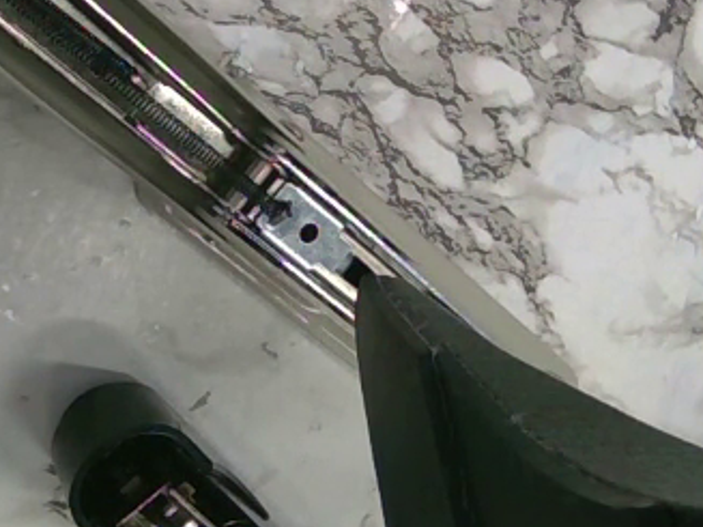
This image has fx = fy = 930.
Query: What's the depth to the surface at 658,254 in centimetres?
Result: 27.9 cm
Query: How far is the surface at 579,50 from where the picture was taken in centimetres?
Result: 23.0 cm
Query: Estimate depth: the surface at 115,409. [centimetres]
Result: 18.0 cm
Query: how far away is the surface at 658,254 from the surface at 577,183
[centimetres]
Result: 4.5 cm
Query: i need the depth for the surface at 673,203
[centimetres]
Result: 27.3 cm
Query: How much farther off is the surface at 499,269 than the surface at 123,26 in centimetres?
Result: 9.8 cm
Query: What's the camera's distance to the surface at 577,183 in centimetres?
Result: 24.9 cm
